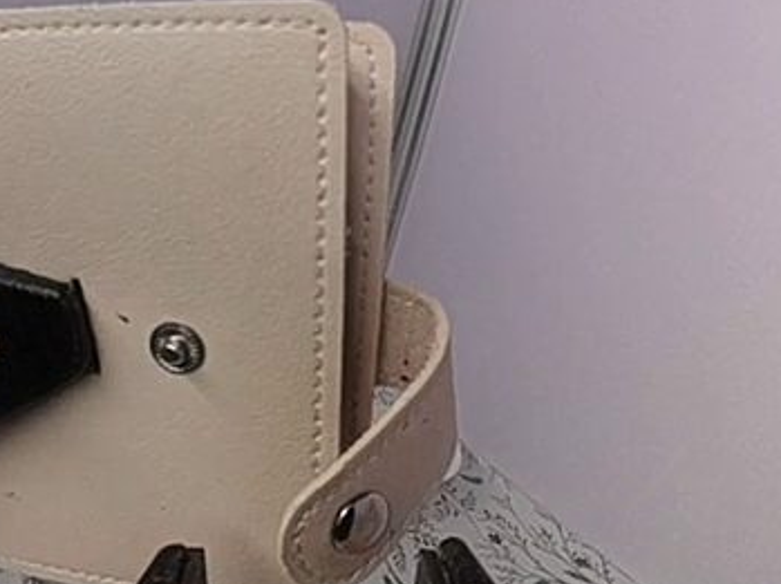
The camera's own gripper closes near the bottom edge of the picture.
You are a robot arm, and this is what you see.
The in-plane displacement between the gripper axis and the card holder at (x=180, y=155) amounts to 1 inch left and 2 inches up.
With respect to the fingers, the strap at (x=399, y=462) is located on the right.
